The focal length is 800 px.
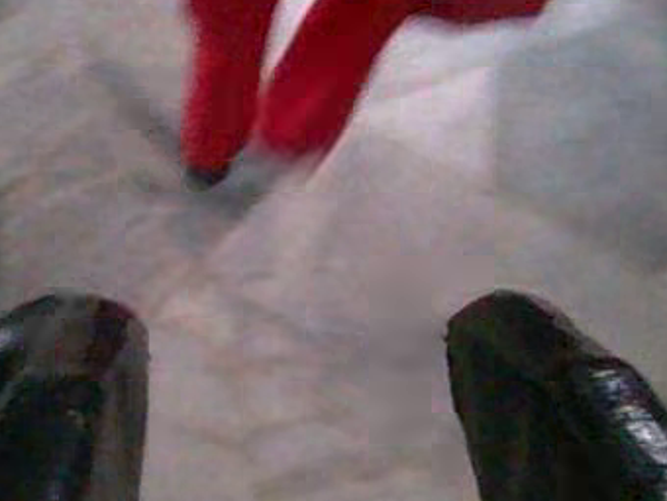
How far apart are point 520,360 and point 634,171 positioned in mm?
842

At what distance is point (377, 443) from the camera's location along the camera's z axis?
678mm

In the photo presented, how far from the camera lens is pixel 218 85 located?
636 millimetres

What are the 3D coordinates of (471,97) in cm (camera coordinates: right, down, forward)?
(14.2, -16.0, 86.3)

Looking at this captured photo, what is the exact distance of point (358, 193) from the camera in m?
0.786

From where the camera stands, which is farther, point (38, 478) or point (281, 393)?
point (281, 393)

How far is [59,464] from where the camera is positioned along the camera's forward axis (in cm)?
6.0

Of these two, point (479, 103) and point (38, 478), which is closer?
point (38, 478)

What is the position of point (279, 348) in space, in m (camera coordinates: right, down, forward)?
(-0.049, 0.088, 0.701)

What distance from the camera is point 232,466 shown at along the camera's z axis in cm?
65.0

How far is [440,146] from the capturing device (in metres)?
0.832

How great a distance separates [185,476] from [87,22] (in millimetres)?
486

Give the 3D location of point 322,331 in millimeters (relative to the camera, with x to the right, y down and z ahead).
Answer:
(-12, 73, 715)

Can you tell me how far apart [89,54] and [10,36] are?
0.086 metres

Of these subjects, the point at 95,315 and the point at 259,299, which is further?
the point at 259,299

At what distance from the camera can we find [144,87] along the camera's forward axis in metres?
0.802

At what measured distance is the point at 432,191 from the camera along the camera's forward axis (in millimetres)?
807

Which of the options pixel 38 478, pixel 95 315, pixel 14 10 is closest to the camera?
pixel 38 478

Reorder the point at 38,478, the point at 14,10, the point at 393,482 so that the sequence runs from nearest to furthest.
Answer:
the point at 38,478 < the point at 393,482 < the point at 14,10

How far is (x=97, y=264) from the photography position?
28.00 inches

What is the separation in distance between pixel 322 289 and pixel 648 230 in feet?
1.157

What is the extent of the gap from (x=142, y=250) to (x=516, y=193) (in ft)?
1.249

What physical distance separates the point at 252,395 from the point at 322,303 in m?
0.109
